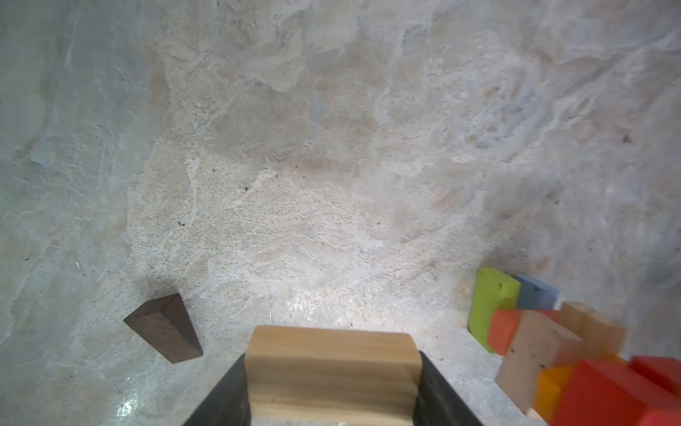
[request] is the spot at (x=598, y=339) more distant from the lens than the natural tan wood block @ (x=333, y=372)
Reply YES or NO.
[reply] YES
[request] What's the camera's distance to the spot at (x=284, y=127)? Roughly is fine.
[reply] 18 centimetres
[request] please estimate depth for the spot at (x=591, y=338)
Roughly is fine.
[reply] 16 centimetres
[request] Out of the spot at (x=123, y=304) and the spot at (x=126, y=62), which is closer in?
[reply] The spot at (x=126, y=62)
